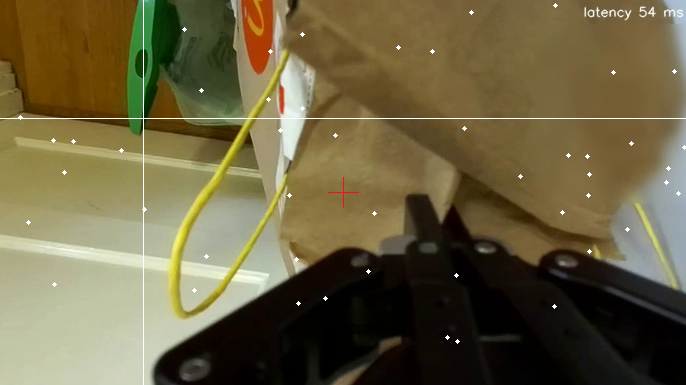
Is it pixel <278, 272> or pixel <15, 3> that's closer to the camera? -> Pixel <278, 272>
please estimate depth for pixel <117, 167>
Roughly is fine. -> 103 cm
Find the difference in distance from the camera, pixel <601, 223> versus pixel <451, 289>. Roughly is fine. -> 6 cm
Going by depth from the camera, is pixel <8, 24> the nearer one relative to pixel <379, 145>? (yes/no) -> No
